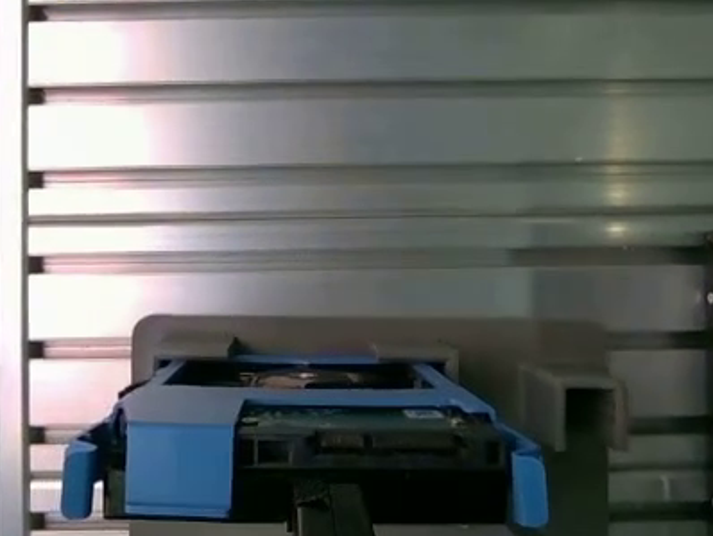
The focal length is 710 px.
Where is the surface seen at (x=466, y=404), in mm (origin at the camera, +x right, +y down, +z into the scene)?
(31, 39, 209)

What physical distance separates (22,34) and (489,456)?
282 millimetres

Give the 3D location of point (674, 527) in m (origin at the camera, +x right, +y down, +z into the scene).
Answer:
(0.146, 0.120, 0.348)

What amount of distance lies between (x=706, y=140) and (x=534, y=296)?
11.1 cm

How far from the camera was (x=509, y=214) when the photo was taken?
339mm

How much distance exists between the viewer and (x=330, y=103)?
13.00 inches

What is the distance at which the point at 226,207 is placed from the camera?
32.7cm

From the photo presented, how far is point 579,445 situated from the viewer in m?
0.339

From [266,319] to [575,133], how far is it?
170mm

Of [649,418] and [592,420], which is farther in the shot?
[649,418]

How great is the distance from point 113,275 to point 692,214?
273mm

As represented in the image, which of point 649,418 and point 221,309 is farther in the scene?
point 649,418

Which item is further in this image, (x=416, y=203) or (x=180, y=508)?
(x=416, y=203)

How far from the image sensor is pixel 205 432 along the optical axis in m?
0.171

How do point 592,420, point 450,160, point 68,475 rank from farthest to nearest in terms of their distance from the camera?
1. point 450,160
2. point 592,420
3. point 68,475

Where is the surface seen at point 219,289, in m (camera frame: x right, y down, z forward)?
(-0.064, 0.010, 0.327)

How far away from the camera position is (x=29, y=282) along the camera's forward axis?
1.050ft

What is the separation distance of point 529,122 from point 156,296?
0.193 metres

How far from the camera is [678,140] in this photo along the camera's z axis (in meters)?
0.346

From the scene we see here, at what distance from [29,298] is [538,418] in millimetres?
235

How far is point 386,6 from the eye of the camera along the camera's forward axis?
1.088 feet

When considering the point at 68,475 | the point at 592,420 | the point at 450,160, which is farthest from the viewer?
the point at 450,160

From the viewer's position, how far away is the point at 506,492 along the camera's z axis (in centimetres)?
18.1
